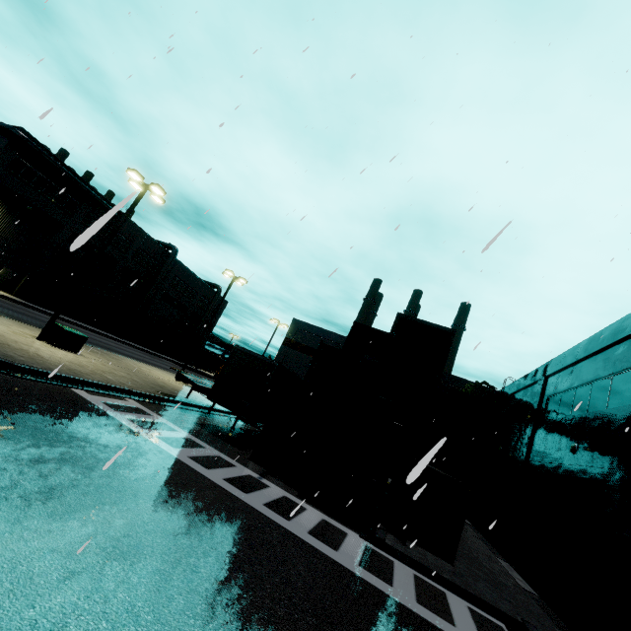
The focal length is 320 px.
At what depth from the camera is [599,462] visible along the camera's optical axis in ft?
37.5

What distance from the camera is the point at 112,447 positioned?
25.6 ft

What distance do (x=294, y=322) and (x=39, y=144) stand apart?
31953mm

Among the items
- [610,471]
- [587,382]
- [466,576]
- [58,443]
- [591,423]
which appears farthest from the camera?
[587,382]

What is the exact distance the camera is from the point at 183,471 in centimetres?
834

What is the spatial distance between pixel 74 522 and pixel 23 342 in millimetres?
12711

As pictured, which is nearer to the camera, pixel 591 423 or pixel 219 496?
pixel 219 496

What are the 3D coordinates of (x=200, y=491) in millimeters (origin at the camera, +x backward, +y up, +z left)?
(-7609, -4245, 2770)

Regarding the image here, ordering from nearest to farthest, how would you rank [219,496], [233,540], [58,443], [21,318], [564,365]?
[233,540] → [58,443] → [219,496] → [564,365] → [21,318]

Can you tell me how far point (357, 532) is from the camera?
997 cm

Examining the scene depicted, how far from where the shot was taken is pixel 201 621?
12.8 ft

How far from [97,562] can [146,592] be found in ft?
2.48

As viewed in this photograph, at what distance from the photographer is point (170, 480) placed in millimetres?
7426

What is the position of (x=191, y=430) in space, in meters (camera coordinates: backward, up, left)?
(-13.16, -4.79, 5.16)

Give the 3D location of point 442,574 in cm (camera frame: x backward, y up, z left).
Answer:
(-889, -729, -357)

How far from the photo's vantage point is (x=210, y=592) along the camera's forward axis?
4465mm

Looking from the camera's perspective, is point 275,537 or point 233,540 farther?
point 275,537

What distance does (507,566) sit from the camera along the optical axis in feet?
47.7

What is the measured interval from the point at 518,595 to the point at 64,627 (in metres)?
12.9

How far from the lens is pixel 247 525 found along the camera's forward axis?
7.02 m

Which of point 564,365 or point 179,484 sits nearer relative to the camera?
point 179,484

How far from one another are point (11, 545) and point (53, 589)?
2.75 feet

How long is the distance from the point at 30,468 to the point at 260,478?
6937 mm
